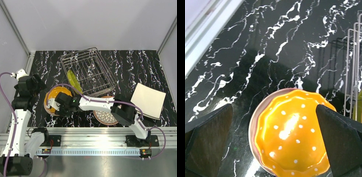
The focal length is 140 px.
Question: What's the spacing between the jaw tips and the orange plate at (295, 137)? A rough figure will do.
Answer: About 20 cm

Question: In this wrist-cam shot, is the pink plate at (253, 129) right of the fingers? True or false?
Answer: False

